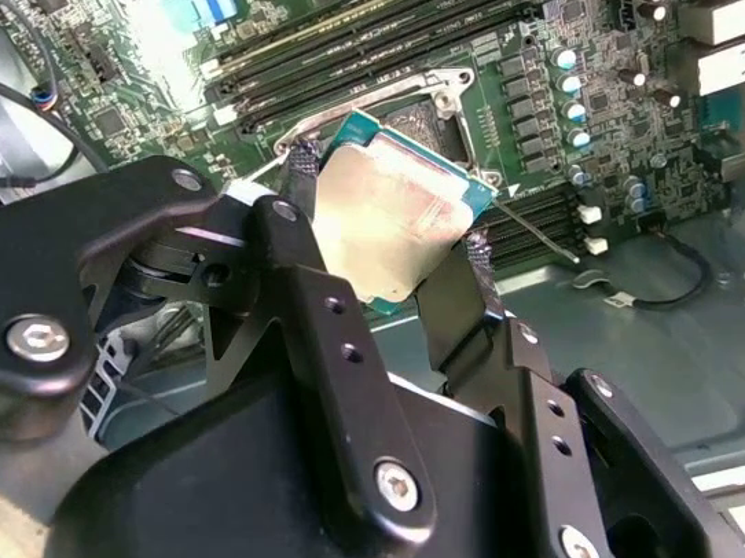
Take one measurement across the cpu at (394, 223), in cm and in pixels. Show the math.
True size ~ 4.2 cm
Opposite edges: (317, 177), (446, 255)
Size in the image = sqrt((446 - 317)**2 + (255 - 177)**2) = 151 px
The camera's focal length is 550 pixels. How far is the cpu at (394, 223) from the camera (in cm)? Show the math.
Distance from the camera = focal length * true size / size in the image = 550 * 4.2 / 151 = 15.3 cm
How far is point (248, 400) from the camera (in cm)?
7.1
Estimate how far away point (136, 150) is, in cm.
27.7
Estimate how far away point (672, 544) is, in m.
0.085
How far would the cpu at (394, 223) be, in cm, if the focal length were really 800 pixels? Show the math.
Distance from the camera = focal length * true size / size in the image = 800 * 4.2 / 151 = 22.3 cm
